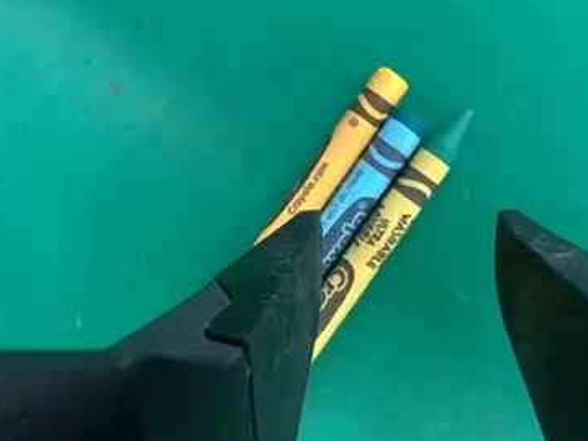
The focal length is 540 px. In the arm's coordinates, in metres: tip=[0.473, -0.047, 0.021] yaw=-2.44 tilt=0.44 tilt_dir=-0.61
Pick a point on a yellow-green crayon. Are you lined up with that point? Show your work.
Yellow-green crayon: at (388, 225)
Spot straight below the gripper: (419, 234)
Error right in the picture ≈ -0.007 m
Error up in the picture ≈ 0.002 m
Picture right, in the arm's axes = (cos(yaw), sin(yaw)) = (cos(-2.44), sin(-2.44)) = (-0.764, -0.645)
Picture up, in the arm's axes = (-sin(yaw), cos(yaw)) = (0.645, -0.764)
Move = error right · picture right + error up · picture up = -0.007 · (-0.764, -0.645) + 0.002 · (0.645, -0.764) = (0.007, 0.003) m
Target = tip + move = (0.473, -0.047) + (0.007, 0.003) = (0.480, -0.044) m
Distance to move = √(0.007² + 0.003²) = 0.008 m
Lined up (within 0.02 m)? 0.008 < 0.02, so yes
